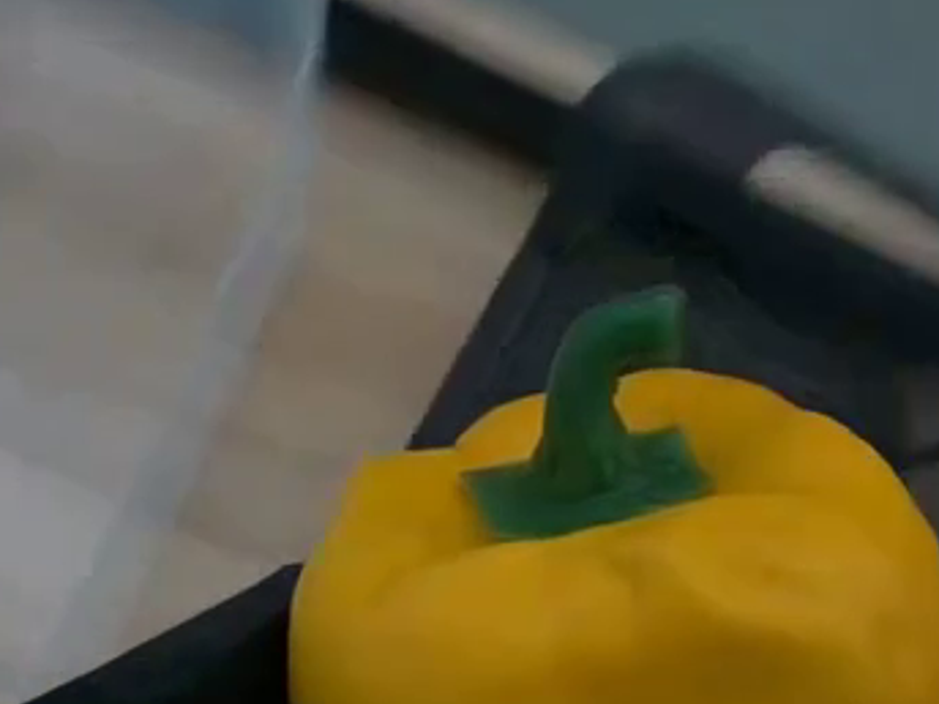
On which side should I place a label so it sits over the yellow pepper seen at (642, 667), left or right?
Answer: right
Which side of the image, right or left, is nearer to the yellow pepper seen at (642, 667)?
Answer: right
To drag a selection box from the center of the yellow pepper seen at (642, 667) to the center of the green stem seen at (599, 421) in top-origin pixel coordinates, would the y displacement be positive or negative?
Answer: negative
